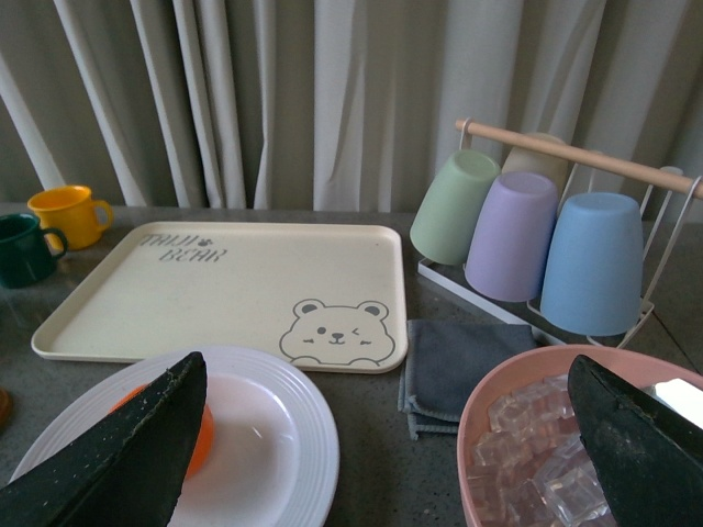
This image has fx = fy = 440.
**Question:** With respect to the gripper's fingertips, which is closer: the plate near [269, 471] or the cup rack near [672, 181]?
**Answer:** plate

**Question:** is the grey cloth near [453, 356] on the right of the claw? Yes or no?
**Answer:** yes

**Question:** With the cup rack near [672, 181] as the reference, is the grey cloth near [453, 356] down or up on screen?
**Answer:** down

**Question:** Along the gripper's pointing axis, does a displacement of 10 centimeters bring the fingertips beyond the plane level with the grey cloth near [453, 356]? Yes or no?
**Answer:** no

